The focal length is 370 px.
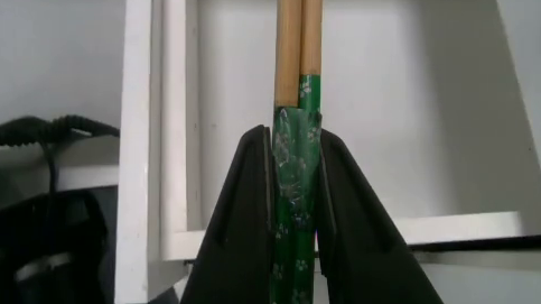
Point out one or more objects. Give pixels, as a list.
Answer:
- bare wooden shafts (297, 26)

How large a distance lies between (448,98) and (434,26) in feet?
0.319

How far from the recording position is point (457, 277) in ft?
0.952

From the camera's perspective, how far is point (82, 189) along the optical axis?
1.746ft

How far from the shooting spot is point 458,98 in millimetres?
428

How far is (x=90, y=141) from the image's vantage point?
0.557 metres

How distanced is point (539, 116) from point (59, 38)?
906 mm

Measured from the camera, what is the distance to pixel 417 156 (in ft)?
1.326

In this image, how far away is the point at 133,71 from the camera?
9.50 inches

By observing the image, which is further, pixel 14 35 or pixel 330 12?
pixel 14 35

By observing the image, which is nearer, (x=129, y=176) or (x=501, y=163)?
(x=129, y=176)

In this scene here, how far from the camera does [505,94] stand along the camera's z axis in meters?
0.430

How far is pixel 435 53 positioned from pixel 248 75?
0.229 metres

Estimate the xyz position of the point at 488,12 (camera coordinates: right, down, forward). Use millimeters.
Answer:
(275, -176, 463)

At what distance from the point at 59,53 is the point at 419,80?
0.761m

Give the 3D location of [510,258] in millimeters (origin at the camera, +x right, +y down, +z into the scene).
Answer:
(157, 70, 242)

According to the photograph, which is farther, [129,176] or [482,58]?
[482,58]

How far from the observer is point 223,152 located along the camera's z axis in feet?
1.282
